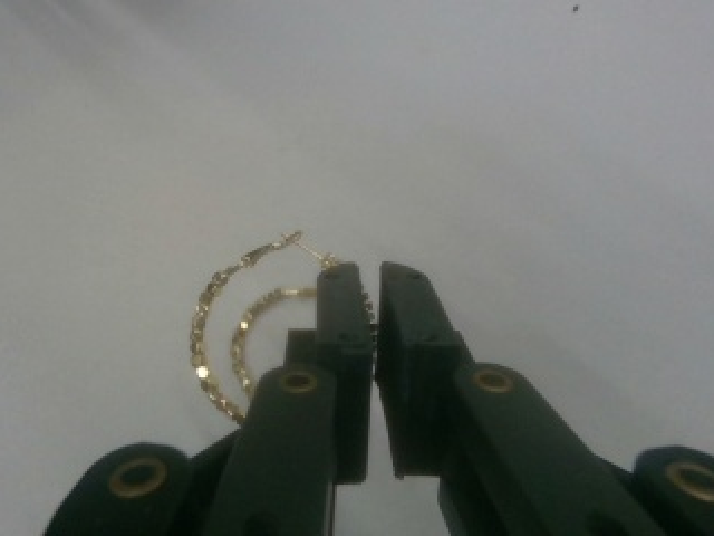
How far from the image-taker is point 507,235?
177 mm

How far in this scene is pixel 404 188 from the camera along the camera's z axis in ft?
0.606

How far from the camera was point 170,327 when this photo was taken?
163mm

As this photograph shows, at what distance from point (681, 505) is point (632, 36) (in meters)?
0.219

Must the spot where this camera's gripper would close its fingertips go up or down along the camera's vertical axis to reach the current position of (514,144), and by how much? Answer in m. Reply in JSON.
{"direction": "up", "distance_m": 0.057}

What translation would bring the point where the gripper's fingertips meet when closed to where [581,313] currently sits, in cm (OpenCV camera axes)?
(7.3, 0.7, 5.3)

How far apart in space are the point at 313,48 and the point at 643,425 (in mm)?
190

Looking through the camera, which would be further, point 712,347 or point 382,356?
point 712,347

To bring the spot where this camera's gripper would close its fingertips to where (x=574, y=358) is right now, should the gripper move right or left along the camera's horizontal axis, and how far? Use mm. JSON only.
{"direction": "right", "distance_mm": 68}

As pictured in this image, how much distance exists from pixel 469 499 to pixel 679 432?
0.395 feet

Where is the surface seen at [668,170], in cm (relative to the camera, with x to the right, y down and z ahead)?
(11.6, -3.6, 18.8)

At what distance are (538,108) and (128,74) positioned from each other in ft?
0.579

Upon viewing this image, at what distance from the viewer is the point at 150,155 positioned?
0.628 feet

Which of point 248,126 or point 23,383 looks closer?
point 23,383

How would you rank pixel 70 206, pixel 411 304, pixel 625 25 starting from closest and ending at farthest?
pixel 411 304 → pixel 70 206 → pixel 625 25

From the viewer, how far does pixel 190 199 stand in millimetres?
183

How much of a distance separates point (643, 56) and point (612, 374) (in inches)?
5.43

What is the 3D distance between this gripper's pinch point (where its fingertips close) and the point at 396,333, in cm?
3.1

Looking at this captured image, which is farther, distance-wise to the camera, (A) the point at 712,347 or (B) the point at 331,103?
(B) the point at 331,103

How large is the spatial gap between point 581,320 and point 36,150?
0.721 feet

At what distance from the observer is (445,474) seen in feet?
0.250

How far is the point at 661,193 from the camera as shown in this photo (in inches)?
7.25

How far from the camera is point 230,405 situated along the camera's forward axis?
152 mm

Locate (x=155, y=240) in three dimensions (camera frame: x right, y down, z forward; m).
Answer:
(-0.076, -0.010, 0.176)

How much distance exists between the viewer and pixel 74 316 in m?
0.164

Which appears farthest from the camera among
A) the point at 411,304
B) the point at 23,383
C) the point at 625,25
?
the point at 625,25

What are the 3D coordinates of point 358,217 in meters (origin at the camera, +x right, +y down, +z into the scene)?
(0.000, -0.019, 0.180)
